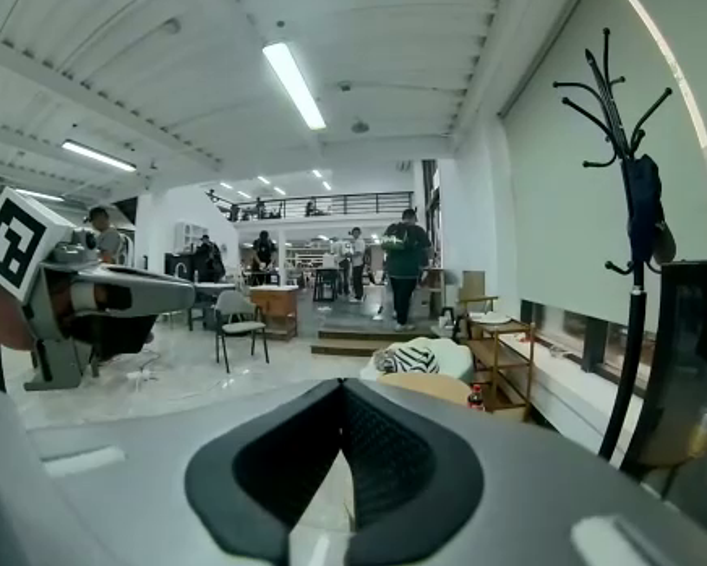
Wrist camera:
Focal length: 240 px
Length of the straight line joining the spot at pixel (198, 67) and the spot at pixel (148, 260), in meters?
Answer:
Best guess: 3.692 m.
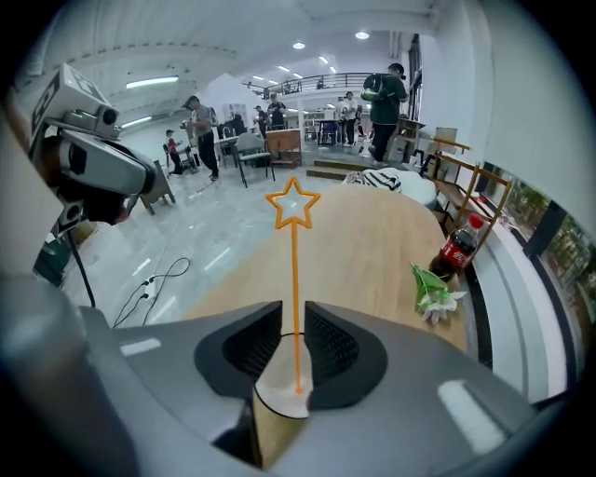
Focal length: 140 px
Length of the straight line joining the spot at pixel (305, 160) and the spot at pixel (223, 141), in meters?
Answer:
Best guess: 2.319 m.
